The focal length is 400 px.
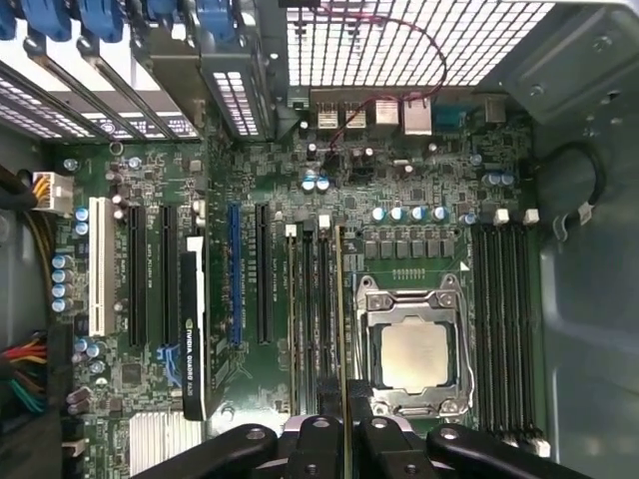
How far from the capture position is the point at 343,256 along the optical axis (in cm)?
26.2

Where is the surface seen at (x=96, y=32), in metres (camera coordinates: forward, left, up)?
(0.145, 0.083, 0.079)

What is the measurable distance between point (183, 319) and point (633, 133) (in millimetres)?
238

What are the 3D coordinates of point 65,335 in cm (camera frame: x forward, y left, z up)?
(24.1, 15.7, -5.6)

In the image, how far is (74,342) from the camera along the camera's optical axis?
9.62 inches

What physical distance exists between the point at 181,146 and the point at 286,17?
134 mm

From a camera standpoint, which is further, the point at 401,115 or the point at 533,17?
the point at 401,115

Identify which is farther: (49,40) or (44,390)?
(44,390)

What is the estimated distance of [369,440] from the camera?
0.349ft

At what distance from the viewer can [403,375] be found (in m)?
0.253

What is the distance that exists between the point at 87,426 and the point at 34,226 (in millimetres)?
131

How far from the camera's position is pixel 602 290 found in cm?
21.8

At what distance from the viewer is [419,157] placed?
0.268m

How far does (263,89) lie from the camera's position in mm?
195

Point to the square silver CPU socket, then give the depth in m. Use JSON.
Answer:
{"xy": [414, 351], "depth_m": 0.254}

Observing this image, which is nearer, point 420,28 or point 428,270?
point 420,28

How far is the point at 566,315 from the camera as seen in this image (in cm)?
25.0

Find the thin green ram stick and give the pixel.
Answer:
[341,330]

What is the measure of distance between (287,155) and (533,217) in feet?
0.540
